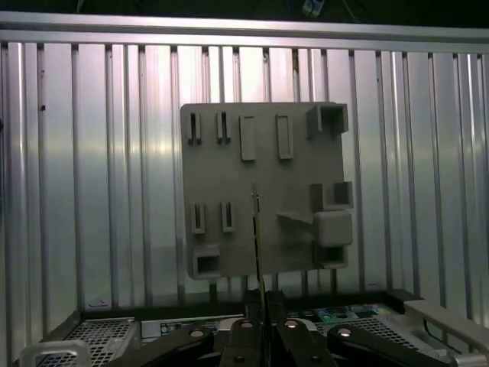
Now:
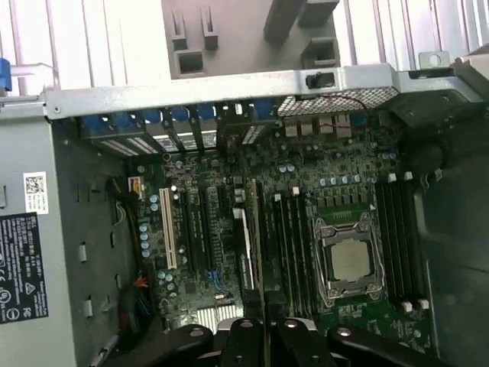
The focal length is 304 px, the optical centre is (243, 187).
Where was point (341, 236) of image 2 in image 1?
out of view
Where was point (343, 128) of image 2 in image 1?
hidden
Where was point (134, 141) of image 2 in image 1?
out of view
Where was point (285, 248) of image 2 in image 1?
out of view
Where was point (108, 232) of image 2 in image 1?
out of view
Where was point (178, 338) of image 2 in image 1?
on the gripper
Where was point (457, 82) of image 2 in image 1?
out of view
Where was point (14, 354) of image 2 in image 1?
out of view
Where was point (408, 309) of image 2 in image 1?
out of view
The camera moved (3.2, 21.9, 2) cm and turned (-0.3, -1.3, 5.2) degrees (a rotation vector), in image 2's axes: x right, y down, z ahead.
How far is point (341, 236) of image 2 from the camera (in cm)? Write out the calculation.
In image 1: out of view, so can't triangulate
Depth by eye ~ 34.7 cm
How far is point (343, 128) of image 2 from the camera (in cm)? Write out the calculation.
In image 1: hidden, so can't triangulate
Depth by eye ~ 32.7 cm
